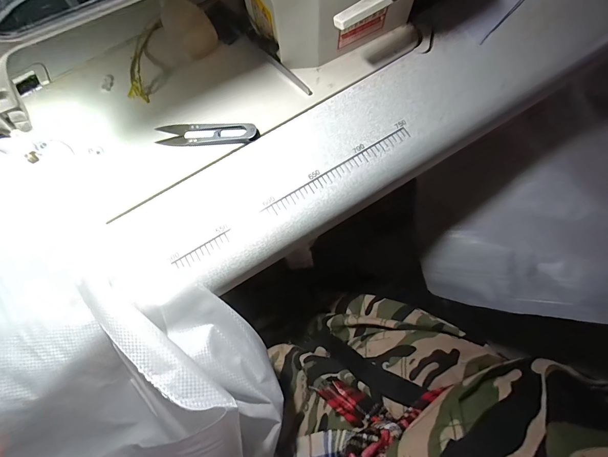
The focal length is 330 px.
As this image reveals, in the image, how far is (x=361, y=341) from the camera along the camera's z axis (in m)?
0.42

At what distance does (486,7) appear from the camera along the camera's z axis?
0.35m

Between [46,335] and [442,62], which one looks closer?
[46,335]

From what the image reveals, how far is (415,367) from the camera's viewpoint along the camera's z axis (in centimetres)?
35.8

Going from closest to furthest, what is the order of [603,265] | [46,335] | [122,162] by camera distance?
[46,335], [122,162], [603,265]

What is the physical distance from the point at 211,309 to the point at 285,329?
0.24 m

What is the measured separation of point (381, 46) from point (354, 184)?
15.3 cm

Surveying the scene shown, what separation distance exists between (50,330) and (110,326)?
0.191ft

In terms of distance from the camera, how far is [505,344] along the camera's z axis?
50.8 centimetres

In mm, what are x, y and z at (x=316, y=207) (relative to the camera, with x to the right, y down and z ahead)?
(11, -20, 314)

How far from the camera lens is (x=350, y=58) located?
346 millimetres

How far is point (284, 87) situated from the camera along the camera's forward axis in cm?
34.4

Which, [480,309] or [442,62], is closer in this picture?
[442,62]

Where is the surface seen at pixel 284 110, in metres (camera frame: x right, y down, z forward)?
(-0.019, -0.119, 0.334)

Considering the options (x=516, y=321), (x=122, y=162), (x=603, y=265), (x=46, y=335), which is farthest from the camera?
(x=516, y=321)

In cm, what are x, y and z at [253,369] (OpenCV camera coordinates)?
(-4.9, 13.8, 32.5)

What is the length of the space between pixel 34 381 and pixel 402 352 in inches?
13.97

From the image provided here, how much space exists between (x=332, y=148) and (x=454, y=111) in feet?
0.41

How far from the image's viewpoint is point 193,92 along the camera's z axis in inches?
13.70

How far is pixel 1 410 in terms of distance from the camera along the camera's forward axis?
27.4 centimetres

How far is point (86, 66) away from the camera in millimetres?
356

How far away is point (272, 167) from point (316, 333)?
0.29 metres

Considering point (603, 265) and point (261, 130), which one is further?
point (603, 265)
